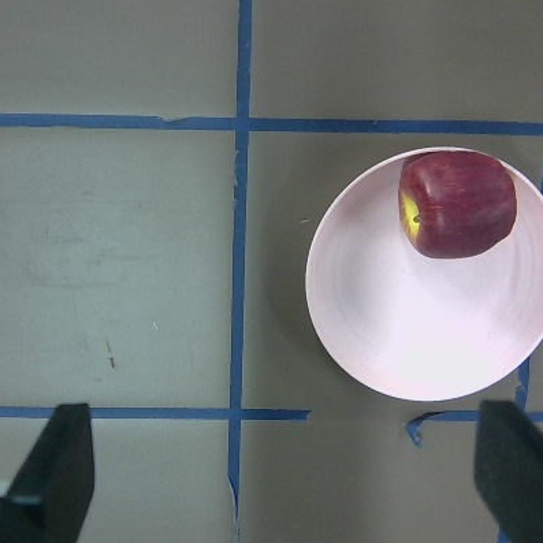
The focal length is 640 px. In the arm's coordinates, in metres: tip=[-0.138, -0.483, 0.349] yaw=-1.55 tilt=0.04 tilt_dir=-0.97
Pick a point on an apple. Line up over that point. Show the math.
Apple: pixel (458, 200)
Spot straight below the gripper: (247, 231)
Gap right in the picture ≈ 0.138 m
Gap up in the picture ≈ 0.028 m
Picture right, in the arm's axes = (cos(yaw), sin(yaw)) = (cos(-1.55), sin(-1.55)) = (0.021, -1.000)
Picture up, in the arm's axes = (-sin(yaw), cos(yaw)) = (1.000, 0.021)
Move = gap right * picture right + gap up * picture up = 0.138 * (0.021, -1.000) + 0.028 * (1.000, 0.021) = (0.031, -0.137) m
New position = tip + move = (-0.138, -0.483) + (0.031, -0.137) = (-0.107, -0.620) m
Length of the move = sqrt(0.031^2 + (-0.137)^2) = 0.140 m
Already lined up (within 0.02 m)? 0.140 >= 0.02, so no
